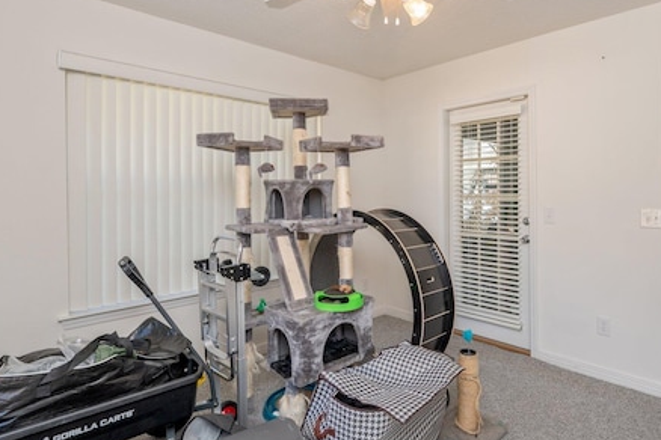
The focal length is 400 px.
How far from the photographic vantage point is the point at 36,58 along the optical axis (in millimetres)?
2451

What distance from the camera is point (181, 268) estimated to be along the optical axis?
305 cm

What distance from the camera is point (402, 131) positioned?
3.92m

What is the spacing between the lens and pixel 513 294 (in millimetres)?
3144

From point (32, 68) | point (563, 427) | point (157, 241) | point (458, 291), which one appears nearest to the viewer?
point (563, 427)

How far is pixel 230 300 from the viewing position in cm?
217

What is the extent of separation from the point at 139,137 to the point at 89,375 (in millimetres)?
1597

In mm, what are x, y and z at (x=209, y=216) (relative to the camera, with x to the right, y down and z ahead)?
(-875, -38, 3150)

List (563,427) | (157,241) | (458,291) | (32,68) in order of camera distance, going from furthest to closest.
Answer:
(458,291), (157,241), (32,68), (563,427)

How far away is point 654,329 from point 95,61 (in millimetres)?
3855

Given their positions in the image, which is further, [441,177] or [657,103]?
[441,177]

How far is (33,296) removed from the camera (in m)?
2.53

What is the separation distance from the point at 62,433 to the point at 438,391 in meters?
1.44

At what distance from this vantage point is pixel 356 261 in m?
4.02

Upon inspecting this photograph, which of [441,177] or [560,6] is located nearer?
[560,6]

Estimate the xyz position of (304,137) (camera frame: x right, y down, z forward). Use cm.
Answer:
(-14, -51, 246)

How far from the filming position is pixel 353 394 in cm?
163

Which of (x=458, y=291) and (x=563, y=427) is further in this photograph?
(x=458, y=291)

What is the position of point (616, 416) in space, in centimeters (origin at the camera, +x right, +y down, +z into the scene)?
(165, 113, 210)

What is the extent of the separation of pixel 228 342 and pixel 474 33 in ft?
8.62

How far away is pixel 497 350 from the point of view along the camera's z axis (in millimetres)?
3160

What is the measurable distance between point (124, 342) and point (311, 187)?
1.19 meters

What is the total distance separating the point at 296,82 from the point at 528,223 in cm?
230
